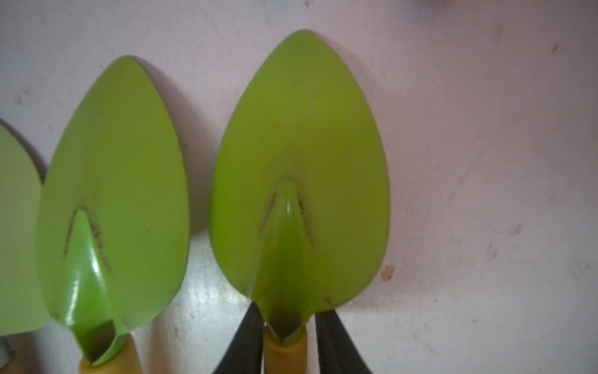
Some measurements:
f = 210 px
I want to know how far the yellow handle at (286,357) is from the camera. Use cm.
7.4
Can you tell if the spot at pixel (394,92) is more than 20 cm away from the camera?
No
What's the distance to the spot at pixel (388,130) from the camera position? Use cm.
9.4
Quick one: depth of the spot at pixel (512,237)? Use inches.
4.0
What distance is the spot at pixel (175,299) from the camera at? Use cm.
10.6
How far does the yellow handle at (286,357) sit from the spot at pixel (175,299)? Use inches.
2.6
